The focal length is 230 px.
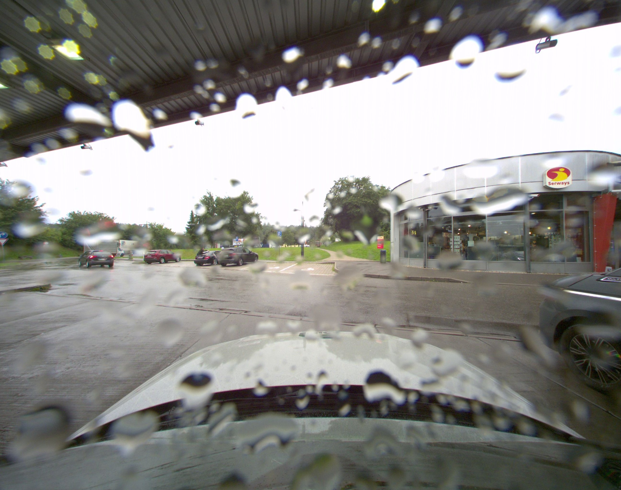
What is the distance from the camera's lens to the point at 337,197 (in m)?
42.1

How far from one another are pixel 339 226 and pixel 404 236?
32.6 metres

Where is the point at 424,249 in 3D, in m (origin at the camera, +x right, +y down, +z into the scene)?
(6.48, 0.34, 13.75)

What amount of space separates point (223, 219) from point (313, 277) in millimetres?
43952

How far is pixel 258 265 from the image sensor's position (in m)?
19.8

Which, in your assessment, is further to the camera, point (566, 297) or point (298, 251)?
point (298, 251)

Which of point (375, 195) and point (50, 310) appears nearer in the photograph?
point (50, 310)

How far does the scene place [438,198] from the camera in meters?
12.9

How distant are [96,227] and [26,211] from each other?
16.9 meters

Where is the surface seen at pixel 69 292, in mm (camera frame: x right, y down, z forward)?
(-8780, 1705, 8299)

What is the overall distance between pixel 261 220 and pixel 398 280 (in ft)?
162

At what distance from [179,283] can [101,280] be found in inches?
209

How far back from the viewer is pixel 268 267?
17.5m

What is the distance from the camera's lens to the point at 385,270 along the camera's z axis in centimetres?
1255

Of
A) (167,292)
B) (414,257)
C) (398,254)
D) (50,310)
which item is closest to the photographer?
(50,310)

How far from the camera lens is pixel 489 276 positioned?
33.3 ft

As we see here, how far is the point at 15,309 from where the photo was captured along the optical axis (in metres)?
5.88

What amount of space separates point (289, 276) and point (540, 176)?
12623 millimetres

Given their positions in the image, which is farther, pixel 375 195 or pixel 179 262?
pixel 375 195

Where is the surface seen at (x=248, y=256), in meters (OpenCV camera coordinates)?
(-6.25, 1.18, 22.01)

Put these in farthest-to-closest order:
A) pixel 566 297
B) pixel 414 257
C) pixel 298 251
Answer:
pixel 298 251
pixel 414 257
pixel 566 297

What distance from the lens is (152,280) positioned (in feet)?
37.8

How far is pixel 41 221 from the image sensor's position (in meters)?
44.1
